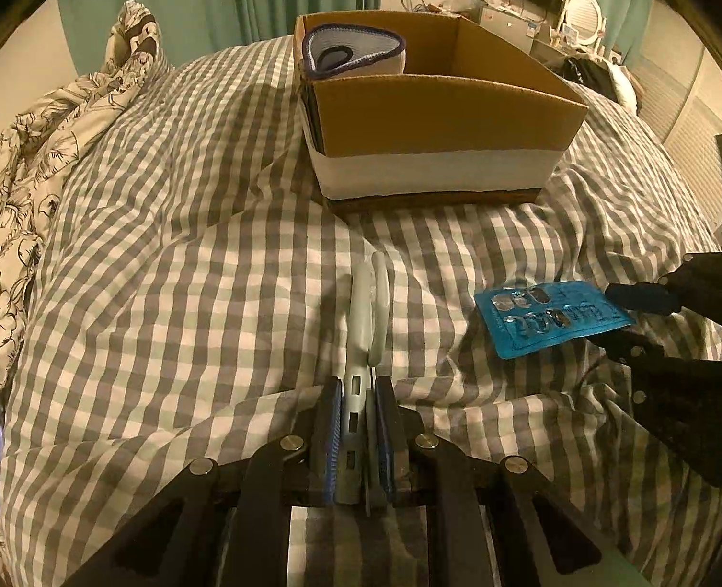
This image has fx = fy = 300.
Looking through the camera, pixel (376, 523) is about 8.5 cm away.
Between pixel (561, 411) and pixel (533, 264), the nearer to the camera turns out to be pixel (561, 411).
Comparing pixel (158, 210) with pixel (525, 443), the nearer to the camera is pixel (525, 443).
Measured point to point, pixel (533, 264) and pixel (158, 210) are 31.1 cm apart.
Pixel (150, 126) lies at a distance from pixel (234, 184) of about 18.6 cm.
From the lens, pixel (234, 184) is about 21.4 cm away.
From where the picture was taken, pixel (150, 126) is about 24.1 cm away.
